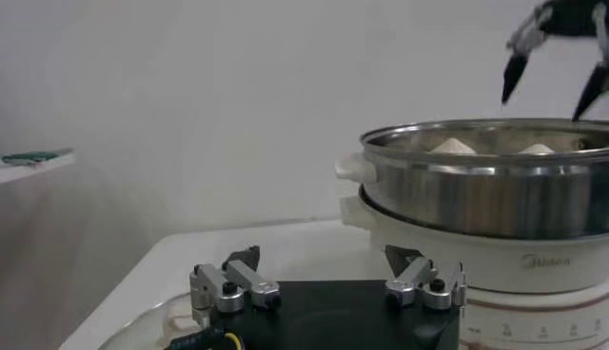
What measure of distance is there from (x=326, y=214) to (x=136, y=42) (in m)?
0.519

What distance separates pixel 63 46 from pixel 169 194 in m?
0.346

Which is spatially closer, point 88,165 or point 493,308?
point 493,308

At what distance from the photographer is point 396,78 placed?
24.91 inches

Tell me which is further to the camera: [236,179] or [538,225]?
[236,179]

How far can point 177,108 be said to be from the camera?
634 mm

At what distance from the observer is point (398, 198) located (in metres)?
0.318

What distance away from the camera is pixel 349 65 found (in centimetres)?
62.3

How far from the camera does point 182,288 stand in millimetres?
488

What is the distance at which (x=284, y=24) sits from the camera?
59.8 centimetres

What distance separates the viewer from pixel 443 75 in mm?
635

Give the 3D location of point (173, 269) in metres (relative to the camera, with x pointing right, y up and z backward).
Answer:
(-0.235, -0.160, -0.545)

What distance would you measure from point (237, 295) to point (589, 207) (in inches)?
10.81

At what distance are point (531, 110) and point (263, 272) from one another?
0.645 m

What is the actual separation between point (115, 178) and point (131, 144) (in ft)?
0.284

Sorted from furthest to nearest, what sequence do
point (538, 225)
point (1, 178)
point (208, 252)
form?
point (208, 252) → point (1, 178) → point (538, 225)

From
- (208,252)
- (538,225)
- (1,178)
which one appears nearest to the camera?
(538,225)

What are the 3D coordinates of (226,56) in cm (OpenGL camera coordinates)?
(-15.8, 23.8, -61.0)

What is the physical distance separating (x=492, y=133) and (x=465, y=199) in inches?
9.91

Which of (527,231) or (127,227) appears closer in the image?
(527,231)

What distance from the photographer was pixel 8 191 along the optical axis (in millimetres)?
665

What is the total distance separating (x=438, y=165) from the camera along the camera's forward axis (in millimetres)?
273

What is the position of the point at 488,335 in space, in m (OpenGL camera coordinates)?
(0.167, -0.144, -0.285)
